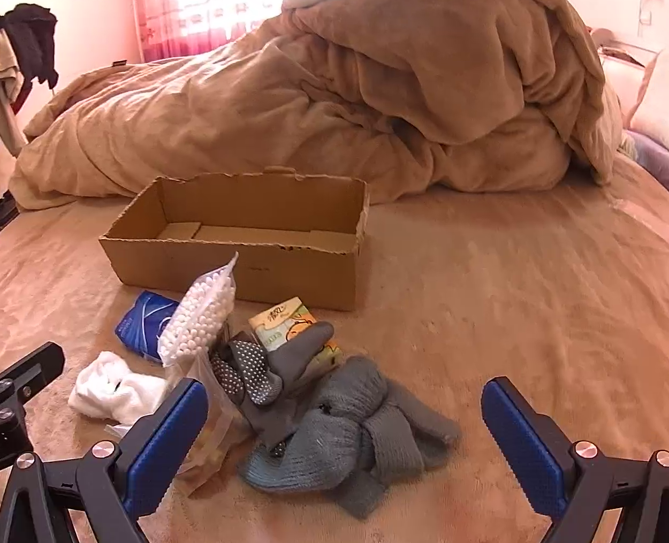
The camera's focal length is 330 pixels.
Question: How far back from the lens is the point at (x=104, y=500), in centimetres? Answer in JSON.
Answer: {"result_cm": 4.5}

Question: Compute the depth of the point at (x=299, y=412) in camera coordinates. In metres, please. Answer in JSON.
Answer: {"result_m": 0.201}

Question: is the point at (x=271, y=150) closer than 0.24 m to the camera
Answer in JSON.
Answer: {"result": false}

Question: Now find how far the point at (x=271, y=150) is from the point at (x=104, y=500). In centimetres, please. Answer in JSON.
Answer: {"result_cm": 39.9}

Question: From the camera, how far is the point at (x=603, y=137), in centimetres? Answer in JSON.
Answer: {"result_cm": 39.3}

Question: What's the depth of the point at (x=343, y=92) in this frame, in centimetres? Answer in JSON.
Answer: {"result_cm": 39.7}

